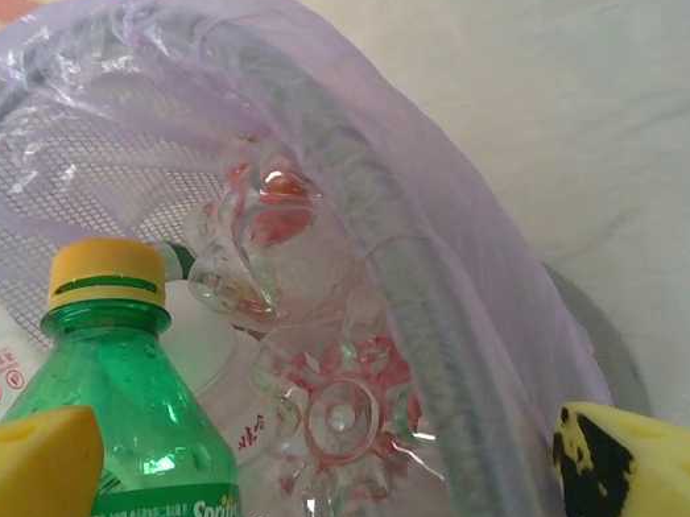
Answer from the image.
**In this wrist-cam shot, is the green bottle seen at <166, 499> on the left or the right side of the fingers?**
left

**what is distance of the green bottle seen at <166, 499> to the camera**
about 111 mm

**Which way, up or down in its own camera frame, should the end effector shift to point directly at the green bottle seen at <166, 499>?**
down

